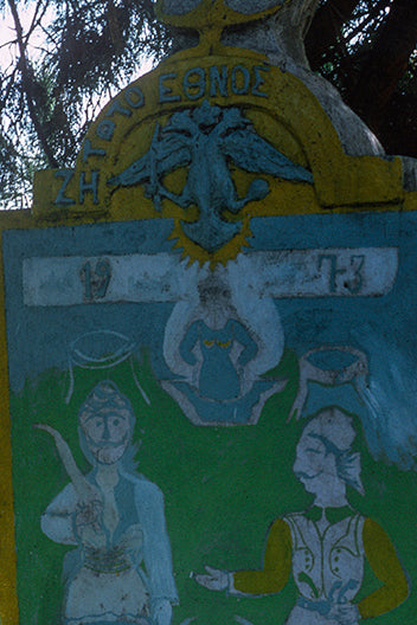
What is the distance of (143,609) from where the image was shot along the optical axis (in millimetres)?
3608

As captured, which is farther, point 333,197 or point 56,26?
point 56,26

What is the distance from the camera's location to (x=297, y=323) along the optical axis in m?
3.49

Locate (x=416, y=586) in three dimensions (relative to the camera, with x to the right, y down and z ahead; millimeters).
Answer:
(504, 665, 3293)

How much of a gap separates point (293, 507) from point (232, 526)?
0.58 ft

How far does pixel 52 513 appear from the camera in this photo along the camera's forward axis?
3.76 metres

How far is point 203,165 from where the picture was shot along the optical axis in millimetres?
3626

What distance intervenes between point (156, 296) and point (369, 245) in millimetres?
610

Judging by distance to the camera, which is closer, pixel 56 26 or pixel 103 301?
pixel 103 301

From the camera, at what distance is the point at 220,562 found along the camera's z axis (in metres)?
3.52

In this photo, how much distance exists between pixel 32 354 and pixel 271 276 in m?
0.75

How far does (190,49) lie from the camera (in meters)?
3.75

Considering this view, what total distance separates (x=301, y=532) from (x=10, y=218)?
1218mm

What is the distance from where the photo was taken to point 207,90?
3657mm

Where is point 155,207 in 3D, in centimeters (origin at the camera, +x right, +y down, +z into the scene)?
(-14, -28, 370)

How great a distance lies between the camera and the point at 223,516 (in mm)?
3542

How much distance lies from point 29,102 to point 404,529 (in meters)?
2.70

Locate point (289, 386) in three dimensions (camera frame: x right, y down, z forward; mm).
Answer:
(206, 188, 3484)

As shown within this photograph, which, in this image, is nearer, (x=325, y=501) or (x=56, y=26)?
(x=325, y=501)

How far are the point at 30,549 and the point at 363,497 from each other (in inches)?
39.1

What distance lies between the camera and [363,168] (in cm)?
341
